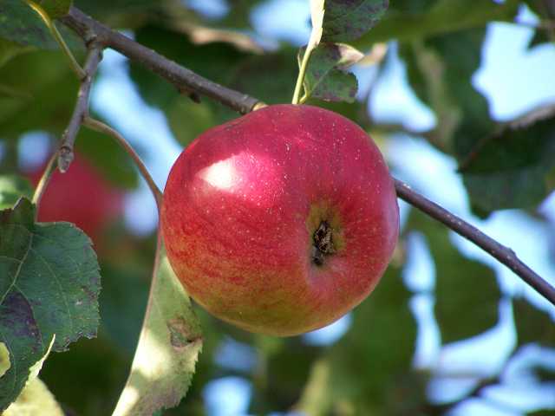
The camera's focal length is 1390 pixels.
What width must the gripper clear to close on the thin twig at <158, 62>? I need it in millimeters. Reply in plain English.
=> Roughly 6mm.
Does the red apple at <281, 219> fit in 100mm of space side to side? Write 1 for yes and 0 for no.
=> 1
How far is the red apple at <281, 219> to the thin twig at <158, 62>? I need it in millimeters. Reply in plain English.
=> Somewhere around 86mm.
